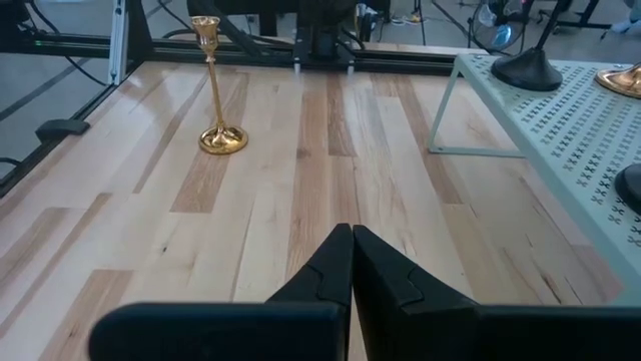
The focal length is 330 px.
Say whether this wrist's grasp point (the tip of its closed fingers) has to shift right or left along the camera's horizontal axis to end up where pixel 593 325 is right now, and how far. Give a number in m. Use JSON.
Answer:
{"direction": "right", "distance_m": 0.019}

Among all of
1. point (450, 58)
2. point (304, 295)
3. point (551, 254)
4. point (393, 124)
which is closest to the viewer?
point (304, 295)

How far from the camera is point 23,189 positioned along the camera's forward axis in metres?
0.37

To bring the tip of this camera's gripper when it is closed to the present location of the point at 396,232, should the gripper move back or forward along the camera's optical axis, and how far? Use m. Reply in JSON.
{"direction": "forward", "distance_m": 0.244}

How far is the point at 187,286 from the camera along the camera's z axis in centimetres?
29.2

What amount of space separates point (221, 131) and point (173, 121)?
3.89 inches

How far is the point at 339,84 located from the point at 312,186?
288mm

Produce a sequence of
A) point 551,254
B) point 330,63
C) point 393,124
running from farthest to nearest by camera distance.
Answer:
point 330,63 > point 393,124 > point 551,254

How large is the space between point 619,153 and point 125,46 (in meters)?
0.71

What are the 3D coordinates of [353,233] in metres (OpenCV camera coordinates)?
(0.009, 0.015, 0.096)

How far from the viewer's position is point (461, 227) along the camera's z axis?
0.36 metres

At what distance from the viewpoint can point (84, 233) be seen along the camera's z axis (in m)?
0.33

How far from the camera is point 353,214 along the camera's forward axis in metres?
0.37

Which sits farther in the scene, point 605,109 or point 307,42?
point 307,42

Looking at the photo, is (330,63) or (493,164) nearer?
(493,164)

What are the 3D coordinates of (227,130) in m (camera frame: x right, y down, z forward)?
(-0.130, -0.072, 0.456)

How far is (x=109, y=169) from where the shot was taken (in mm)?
401

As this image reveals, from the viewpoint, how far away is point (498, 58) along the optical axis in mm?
362

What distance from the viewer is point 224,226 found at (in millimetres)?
346

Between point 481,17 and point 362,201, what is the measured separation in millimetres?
3455

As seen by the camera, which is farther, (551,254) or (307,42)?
(307,42)

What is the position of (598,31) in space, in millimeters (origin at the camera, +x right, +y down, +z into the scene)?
(3122, -1692, 3641)

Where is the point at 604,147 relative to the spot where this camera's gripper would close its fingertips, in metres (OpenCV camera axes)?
(0.207, -0.045, 0.139)

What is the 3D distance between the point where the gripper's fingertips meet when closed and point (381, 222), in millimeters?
261

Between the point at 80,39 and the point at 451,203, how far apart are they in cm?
76.7

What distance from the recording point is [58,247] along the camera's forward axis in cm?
31.4

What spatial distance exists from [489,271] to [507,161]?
0.677 feet
